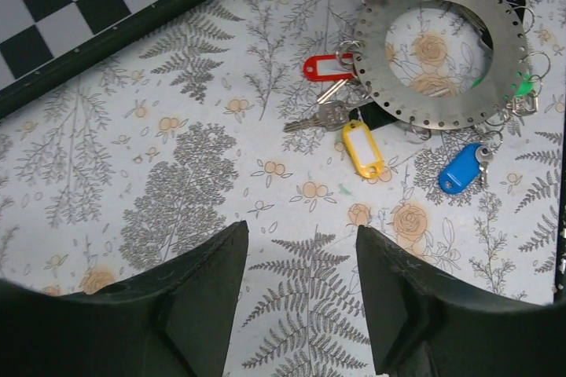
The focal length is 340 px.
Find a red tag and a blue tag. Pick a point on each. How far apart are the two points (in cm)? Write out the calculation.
Red tag: at (331, 72), depth ≈ 28.3 cm
Blue tag: at (461, 172), depth ≈ 26.2 cm
Offset in the image plane ≈ 13.1 cm
Depth offset = 28.3 - 26.2 = 2.1 cm
Distance = √(offset in the image plane² + depth offset²) = √(13.1² + 2.1²) = 13.3 cm
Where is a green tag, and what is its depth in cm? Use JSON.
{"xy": [526, 88], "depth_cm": 27.0}
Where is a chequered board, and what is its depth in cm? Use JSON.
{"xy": [26, 31], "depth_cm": 27.2}
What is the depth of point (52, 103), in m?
0.286
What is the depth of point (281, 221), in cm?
26.8
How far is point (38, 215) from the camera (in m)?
0.273
